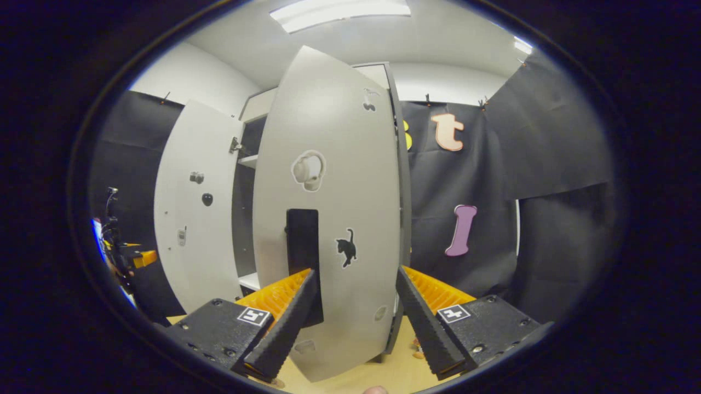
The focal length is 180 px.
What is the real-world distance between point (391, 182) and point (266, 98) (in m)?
0.521

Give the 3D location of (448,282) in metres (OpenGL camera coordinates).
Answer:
(0.507, -0.481, -0.722)

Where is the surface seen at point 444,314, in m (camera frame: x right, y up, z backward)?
(0.048, -0.067, -0.063)

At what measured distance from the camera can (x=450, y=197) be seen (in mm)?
743

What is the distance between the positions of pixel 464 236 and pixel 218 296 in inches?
40.14

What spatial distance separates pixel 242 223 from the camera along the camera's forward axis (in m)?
0.493

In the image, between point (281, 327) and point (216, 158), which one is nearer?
point (281, 327)

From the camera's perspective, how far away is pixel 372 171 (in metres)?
0.275

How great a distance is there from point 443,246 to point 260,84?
2359 mm

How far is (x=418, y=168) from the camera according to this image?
2.633 feet

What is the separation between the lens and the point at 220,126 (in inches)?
14.22

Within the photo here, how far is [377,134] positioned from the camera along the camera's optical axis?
0.292 metres

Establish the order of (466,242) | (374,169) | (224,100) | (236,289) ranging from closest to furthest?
1. (374,169)
2. (236,289)
3. (466,242)
4. (224,100)

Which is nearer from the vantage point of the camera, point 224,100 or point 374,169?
point 374,169

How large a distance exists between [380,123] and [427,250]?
705 mm

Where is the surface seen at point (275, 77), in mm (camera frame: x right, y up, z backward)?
(-822, 1508, -1300)

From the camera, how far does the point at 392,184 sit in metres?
0.309

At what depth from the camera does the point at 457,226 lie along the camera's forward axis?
28.63 inches

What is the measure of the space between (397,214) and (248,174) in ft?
1.645

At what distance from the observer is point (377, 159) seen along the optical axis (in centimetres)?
28.5

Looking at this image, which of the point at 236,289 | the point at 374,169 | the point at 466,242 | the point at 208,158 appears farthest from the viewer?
the point at 466,242

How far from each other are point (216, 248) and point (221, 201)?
0.501ft

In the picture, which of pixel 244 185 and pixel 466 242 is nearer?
pixel 244 185
